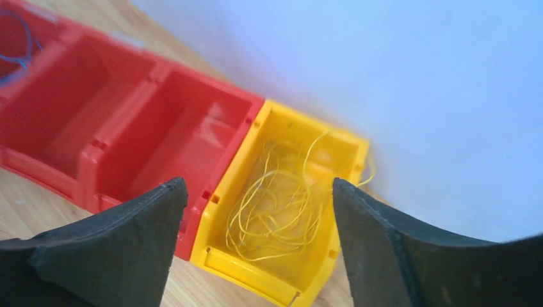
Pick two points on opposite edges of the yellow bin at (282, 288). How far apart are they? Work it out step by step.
Actual size ≈ 18.1 cm
Edge pixels: (247, 289), (319, 122)
Apparent size = √((319 − 247)² + (289 − 122)²) = 182 px
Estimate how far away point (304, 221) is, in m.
0.32
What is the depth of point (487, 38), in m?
0.16
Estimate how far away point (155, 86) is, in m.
0.30
